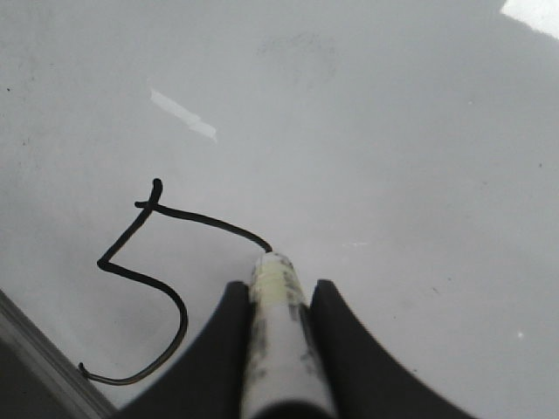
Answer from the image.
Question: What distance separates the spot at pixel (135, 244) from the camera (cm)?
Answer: 21.6 centimetres

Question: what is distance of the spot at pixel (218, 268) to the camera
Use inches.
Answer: 8.0 inches

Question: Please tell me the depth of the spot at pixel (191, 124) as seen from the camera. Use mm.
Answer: 203 millimetres

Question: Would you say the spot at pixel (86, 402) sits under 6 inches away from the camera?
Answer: No

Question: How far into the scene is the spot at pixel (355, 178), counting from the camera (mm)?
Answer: 179 millimetres

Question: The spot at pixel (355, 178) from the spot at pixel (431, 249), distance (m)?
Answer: 0.041 metres

